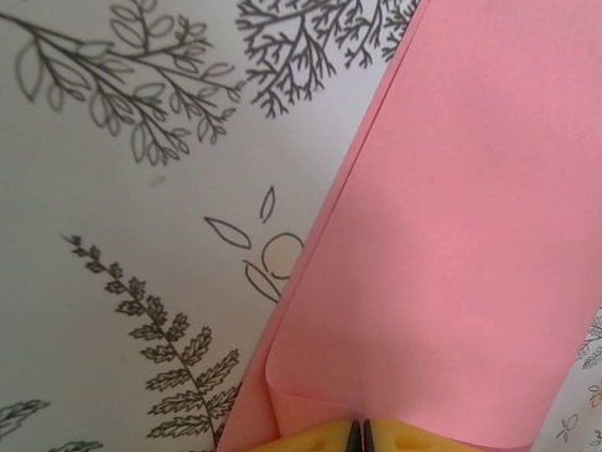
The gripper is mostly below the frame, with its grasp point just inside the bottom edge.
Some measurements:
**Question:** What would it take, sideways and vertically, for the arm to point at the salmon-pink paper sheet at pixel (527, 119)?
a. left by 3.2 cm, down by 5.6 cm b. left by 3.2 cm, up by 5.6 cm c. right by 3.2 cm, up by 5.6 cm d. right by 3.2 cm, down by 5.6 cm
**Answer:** c. right by 3.2 cm, up by 5.6 cm

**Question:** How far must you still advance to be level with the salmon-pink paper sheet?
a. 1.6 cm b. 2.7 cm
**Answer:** b. 2.7 cm

